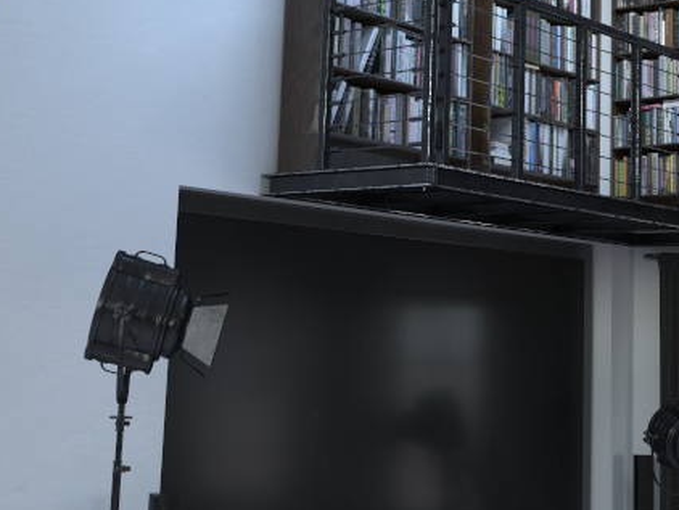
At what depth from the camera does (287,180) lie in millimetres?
6238

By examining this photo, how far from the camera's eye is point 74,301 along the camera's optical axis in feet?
18.3

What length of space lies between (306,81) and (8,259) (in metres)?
1.60

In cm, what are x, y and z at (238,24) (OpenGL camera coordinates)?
(-44, 100, -621)

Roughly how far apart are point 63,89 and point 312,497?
2297 mm

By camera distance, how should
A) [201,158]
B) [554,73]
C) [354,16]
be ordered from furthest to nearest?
[554,73] > [354,16] > [201,158]

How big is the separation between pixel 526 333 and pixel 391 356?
45.8 inches

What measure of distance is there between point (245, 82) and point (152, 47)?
535 millimetres

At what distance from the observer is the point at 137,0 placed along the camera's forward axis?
580 cm

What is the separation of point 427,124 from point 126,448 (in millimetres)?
1724

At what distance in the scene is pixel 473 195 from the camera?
5968mm

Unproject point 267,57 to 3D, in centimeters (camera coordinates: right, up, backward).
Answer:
(-32, 88, -635)

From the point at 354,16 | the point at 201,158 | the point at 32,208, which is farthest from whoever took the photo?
the point at 354,16

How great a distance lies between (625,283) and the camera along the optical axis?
855 centimetres

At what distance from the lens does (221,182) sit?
20.1 ft

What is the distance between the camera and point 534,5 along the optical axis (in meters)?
6.28

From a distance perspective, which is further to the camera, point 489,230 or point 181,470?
point 489,230

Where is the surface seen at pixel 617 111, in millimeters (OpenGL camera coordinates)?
(1677, 858, -8505)

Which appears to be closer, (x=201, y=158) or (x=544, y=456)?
(x=201, y=158)

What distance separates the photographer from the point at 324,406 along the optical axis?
677cm

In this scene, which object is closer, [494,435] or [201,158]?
[201,158]

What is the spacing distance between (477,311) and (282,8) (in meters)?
2.12

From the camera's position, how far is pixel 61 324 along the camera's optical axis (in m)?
5.54
